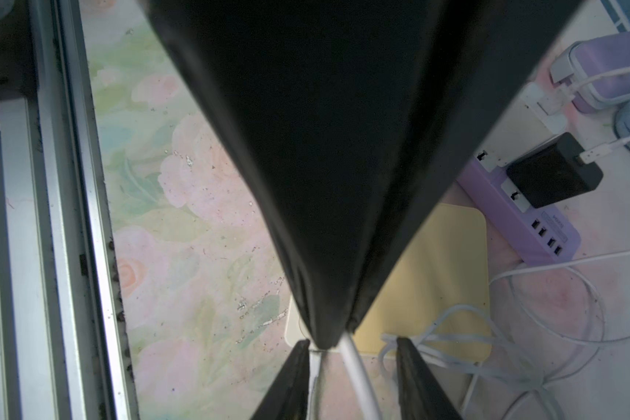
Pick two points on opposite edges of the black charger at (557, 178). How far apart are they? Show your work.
Actual size: about 5.1 cm
Edge pixels: (540, 146), (568, 198)
Size in the image = sqrt((568 - 540)^2 + (198 - 146)^2) = 59 px
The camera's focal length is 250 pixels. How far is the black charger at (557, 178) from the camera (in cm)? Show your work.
Distance = focal length * actual size / size in the image = 250 * 5.1 / 59 = 21.6 cm
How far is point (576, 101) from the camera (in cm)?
32.6
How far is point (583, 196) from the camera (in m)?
0.312
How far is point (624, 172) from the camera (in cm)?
33.2
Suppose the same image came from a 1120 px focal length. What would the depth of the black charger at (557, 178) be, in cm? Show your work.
Distance = focal length * actual size / size in the image = 1120 * 5.1 / 59 = 96.8 cm
